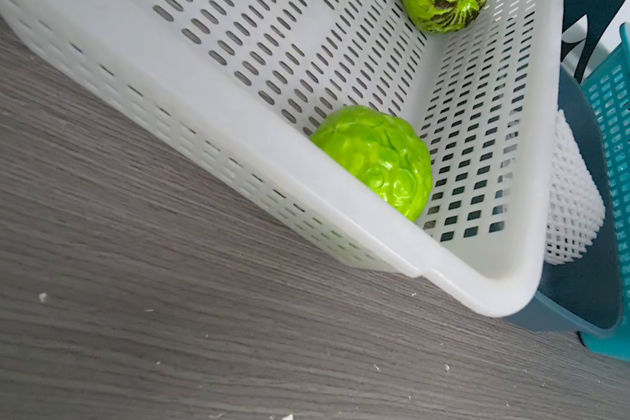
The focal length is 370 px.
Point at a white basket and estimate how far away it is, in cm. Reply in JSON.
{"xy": [224, 36], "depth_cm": 21.7}
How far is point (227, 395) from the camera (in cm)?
17.1
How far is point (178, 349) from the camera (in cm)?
16.4
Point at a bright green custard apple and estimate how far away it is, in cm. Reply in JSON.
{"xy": [370, 141], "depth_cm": 17.4}
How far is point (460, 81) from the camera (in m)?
0.29
